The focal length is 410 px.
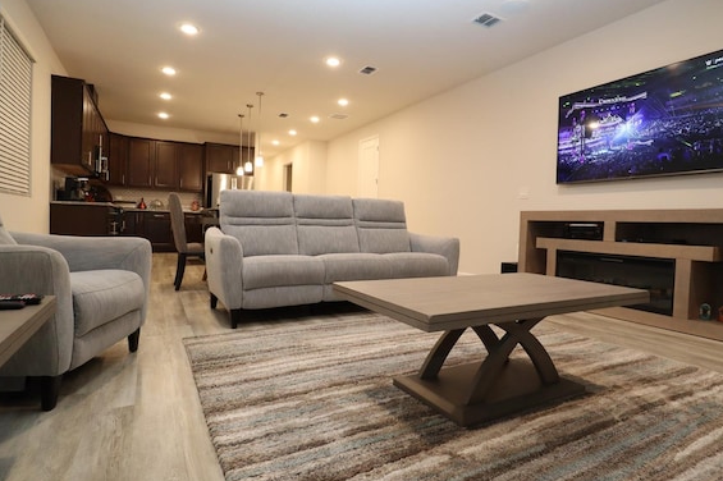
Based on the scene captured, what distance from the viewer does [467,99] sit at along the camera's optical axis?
508 centimetres

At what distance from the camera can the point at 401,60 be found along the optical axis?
4.53m

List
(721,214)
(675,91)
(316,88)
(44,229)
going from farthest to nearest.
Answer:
(316,88), (44,229), (675,91), (721,214)

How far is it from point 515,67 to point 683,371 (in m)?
3.58

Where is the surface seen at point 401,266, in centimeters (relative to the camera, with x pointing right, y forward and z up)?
(31, 313, -20)

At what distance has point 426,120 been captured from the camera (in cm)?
584

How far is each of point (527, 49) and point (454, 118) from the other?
4.44 ft

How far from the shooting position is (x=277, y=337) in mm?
2395

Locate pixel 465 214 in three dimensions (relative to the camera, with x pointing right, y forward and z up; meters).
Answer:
(1.32, 5.12, 0.33)

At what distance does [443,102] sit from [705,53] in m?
3.03

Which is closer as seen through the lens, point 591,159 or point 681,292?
point 681,292

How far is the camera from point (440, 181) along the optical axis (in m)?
5.57

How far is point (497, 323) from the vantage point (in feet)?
4.19

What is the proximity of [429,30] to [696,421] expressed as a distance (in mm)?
3563

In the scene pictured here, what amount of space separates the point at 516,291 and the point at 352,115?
5.85 metres

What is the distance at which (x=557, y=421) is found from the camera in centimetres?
140

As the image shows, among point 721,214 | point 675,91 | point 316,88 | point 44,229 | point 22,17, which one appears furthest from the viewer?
point 316,88

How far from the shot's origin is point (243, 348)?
7.13 ft

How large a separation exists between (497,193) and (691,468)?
3.72 m

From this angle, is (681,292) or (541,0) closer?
(681,292)

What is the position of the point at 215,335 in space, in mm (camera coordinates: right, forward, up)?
(-841, 2408, -551)

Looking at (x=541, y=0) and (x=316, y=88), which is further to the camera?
(x=316, y=88)

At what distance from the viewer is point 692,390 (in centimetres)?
167
